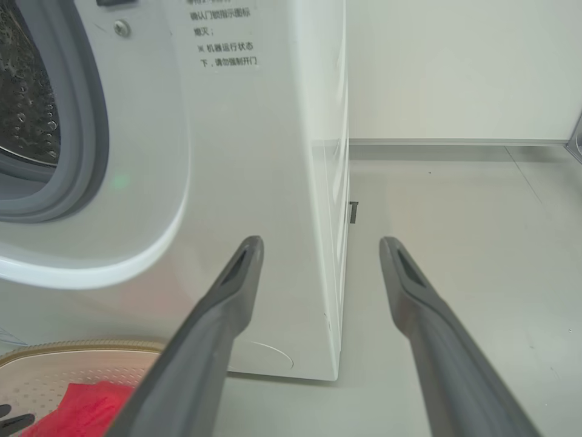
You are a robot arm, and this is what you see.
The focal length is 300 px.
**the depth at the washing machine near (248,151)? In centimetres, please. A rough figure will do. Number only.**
17

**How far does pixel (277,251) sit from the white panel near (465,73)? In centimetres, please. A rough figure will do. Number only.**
65

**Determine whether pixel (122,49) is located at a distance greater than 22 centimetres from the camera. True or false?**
false

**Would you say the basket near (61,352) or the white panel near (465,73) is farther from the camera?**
white panel

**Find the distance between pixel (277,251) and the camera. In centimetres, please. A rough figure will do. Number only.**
22

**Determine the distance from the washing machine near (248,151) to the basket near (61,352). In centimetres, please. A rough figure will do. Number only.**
35

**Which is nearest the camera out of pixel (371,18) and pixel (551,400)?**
pixel (551,400)

